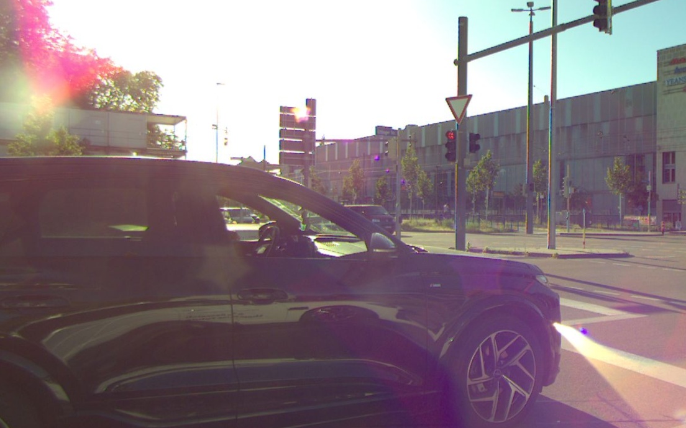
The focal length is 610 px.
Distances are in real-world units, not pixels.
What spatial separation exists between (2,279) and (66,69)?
68.4m

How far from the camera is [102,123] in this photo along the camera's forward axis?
47265mm

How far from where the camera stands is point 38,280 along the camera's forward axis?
2862 millimetres

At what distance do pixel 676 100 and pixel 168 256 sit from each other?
249 ft

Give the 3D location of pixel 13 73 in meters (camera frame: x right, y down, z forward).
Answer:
(-25.93, -10.85, 53.04)

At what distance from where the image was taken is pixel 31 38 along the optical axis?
51730mm

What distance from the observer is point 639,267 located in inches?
515

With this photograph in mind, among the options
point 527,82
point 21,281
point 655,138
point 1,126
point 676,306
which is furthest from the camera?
point 655,138

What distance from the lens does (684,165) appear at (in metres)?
65.6

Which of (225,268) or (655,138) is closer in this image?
(225,268)

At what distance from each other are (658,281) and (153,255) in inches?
399

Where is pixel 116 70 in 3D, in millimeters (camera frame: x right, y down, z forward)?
(-23071, -14348, 67107)

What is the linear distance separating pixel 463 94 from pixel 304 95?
19.0 m

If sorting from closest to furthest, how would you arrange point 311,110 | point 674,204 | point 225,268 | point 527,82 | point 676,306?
point 225,268
point 676,306
point 311,110
point 527,82
point 674,204

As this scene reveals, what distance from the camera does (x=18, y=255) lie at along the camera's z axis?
2875 mm

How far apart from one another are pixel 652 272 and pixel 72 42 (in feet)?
175

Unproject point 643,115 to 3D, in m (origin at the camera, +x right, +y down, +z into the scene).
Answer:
(36.90, -11.65, 70.77)

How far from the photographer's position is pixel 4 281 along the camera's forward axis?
2.79 meters

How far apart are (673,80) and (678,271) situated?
65011 millimetres

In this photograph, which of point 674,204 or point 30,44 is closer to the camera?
point 30,44

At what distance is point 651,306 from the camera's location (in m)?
8.14

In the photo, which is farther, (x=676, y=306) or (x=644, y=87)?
(x=644, y=87)

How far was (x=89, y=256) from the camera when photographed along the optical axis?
9.93 ft
